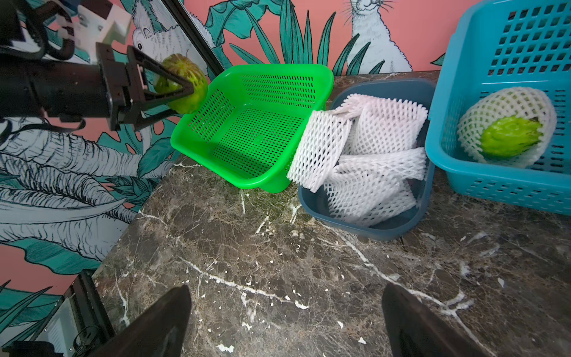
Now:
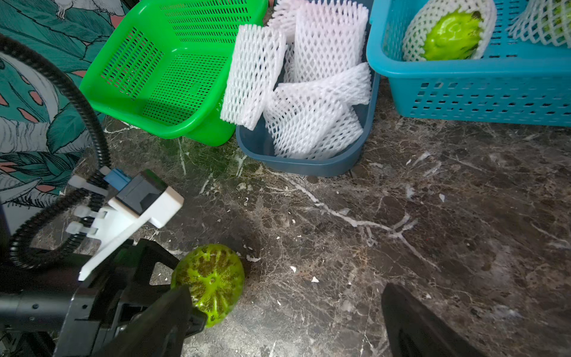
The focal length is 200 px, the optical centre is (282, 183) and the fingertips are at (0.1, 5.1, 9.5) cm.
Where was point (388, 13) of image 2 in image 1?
[446, 114]
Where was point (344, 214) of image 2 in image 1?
[394, 279]
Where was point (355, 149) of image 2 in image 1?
[408, 222]
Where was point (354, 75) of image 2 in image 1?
[412, 159]
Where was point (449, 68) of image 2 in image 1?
[504, 174]
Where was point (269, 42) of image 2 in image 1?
[338, 127]
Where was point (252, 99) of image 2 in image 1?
[319, 169]
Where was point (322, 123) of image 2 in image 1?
[379, 195]
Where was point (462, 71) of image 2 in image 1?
[517, 179]
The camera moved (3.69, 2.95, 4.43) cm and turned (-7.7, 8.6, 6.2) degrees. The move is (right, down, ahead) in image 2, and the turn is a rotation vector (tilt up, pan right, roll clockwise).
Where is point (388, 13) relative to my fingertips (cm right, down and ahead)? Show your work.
In image 1: (446, 114)
Lens distortion: small, but non-square pixels can throw off triangulation
Depth by eye ≈ 18.9 cm
Right of the camera ≈ 10.0 cm
Down from the camera ≈ -15.0 cm
Offset = (right, down, depth) − fingertips = (10.0, -15.0, 18.9) − (0.1, 5.1, 9.5) = (9.9, -20.1, 9.4) cm
Would the fingertips close on that exact spot? no
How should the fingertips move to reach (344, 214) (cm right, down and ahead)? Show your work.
In image 1: (394, 279)
Lens distortion: small, but non-square pixels can throw off triangulation
Depth by eye ≈ 24.8 cm
Right of the camera ≈ 7.7 cm
Down from the camera ≈ 3.5 cm
Offset = (right, down, depth) − fingertips = (7.7, 3.5, 24.8) − (0.1, 5.1, 9.5) = (7.6, -1.6, 15.3) cm
Would the fingertips close on that exact spot? no
